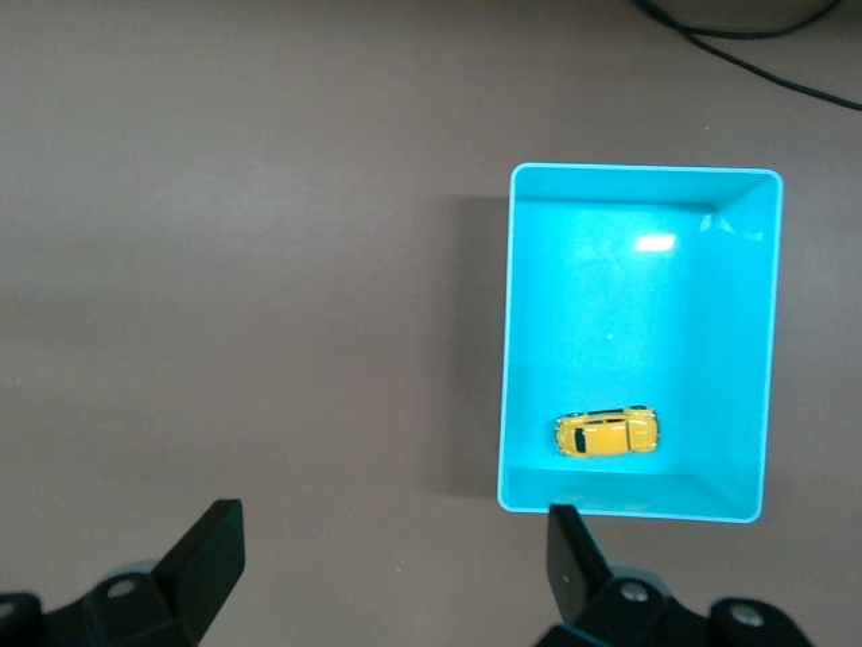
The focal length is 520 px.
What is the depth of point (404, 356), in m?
0.58
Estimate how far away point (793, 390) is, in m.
0.56
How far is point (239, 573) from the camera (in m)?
0.15
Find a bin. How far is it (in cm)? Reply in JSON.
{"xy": [633, 298], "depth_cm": 56.5}
